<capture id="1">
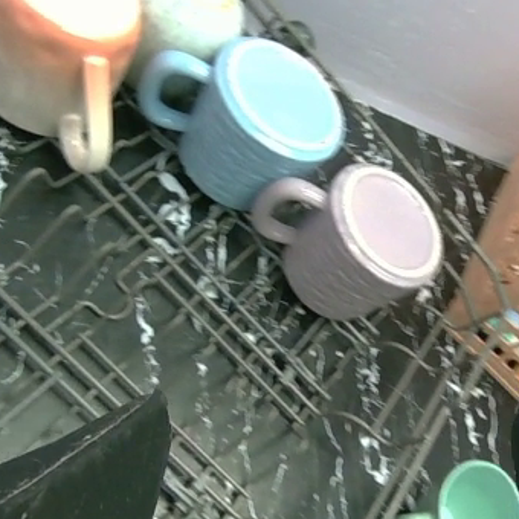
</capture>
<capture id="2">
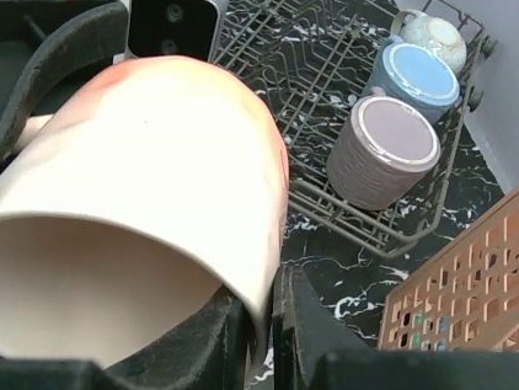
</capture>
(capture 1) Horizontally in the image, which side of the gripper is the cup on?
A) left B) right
B
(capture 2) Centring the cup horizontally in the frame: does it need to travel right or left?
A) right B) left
A
